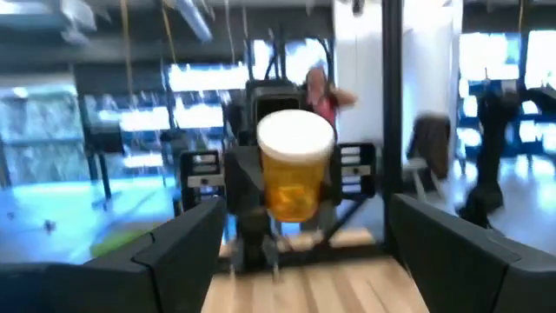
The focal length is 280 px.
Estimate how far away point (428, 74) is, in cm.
369.5
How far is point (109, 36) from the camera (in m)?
3.670
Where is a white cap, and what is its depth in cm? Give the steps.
Location: (296, 139)
Opposite edges: (257, 136), (334, 136)
Size in pixels = 334 - 257 = 77 px
Actual size ≈ 4.3 cm
Depth = focal length × actual size / size in pixels = 280 × 4.3 / 77 = 15.6 cm
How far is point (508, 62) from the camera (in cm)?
391.7
